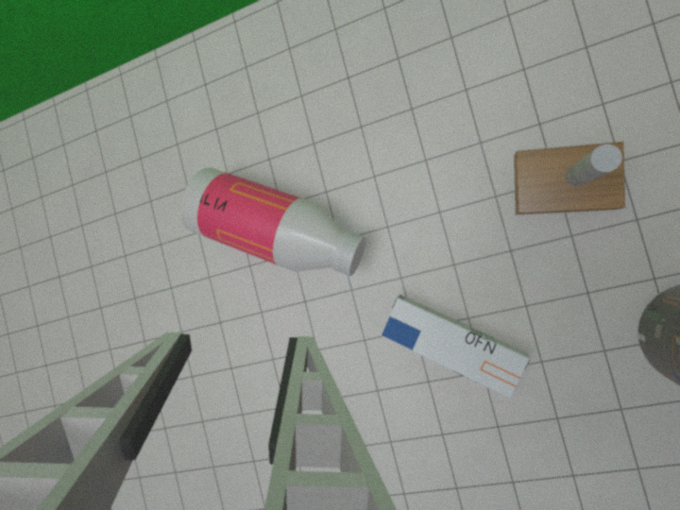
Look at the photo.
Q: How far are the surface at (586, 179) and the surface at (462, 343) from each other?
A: 0.128 m
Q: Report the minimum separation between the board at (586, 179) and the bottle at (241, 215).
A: 0.104 m
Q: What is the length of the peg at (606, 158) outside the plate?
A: 0.056 m
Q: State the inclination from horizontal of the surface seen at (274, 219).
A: 15 deg
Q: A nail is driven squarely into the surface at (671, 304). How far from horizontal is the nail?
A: 0 deg
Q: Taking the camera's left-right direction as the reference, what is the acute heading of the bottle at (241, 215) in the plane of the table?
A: 19 deg
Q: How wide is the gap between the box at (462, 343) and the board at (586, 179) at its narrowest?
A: 0.085 m
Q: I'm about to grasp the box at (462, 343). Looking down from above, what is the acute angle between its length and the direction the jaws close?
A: 21 deg
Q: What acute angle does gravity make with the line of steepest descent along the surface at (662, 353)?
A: 0 deg
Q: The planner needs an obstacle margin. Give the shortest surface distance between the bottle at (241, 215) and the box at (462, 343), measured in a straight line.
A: 0.035 m
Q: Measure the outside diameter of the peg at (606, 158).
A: 0.014 m
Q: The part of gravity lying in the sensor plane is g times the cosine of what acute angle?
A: 74 deg
